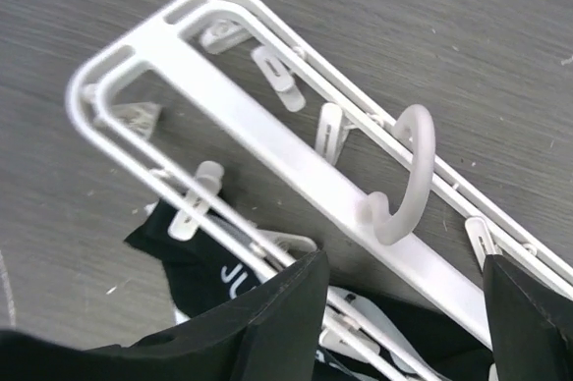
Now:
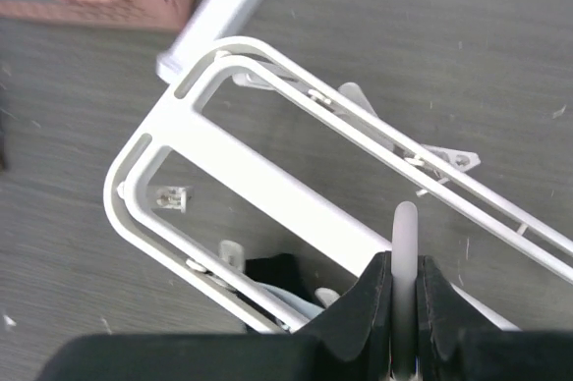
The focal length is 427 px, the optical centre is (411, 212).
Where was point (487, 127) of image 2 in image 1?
[491, 64]
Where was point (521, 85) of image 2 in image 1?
[531, 26]
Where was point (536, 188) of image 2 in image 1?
[535, 136]
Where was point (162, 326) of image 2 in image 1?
[71, 246]
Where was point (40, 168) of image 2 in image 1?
out of view
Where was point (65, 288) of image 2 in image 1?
out of view
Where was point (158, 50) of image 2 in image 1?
out of view
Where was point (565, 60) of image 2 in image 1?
out of view
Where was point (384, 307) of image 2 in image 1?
on the gripper
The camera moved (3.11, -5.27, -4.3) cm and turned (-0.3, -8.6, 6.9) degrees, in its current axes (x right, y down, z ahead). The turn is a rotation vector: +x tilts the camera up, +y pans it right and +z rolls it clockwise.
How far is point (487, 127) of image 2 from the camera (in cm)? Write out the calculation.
In image 1: (491, 64)
Lens distortion: small
Corrected for the turn = (491, 64) rotated by (0.3, 8.6, -6.9) degrees = (540, 43)
Parallax in y = 43 - 127 = -84 px
Pixels from centre = 43 - 212 = -169 px
Depth = (focal length × move down - pixels from centre × move ahead) / parallax = (427 × (-5.27) - (-169) × (-4.3)) / (-84) = (-2250.29 - 726.7) / (-84) = -2976.99 / (-84) = 35.4 cm
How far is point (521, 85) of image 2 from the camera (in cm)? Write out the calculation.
In image 1: (531, 26)
Lens distortion: small
Corrected for the turn = (531, 26) rotated by (0.3, 8.6, -6.9) degrees = (579, -4)
Parallax in y = -4 - 85 = -89 px
Pixels from centre = -4 - 212 = -216 px
Depth = (focal length × move down - pixels from centre × move ahead) / parallax = (427 × (-5.27) - (-216) × (-4.3)) / (-89) = (-2250.29 - 928.8) / (-89) = -3179.09 / (-89) = 35.7 cm
